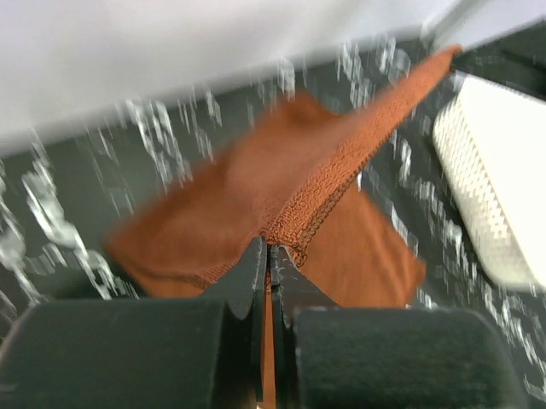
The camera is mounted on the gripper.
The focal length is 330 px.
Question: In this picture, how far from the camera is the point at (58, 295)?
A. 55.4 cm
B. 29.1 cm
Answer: B

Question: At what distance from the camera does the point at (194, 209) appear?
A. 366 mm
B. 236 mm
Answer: A

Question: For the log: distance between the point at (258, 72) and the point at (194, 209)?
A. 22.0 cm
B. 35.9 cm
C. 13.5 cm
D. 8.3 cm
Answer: A

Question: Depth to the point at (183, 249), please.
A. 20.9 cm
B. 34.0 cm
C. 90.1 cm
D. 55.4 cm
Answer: B

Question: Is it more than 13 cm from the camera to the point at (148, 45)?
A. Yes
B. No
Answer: A

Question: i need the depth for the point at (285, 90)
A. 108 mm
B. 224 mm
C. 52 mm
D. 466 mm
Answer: D

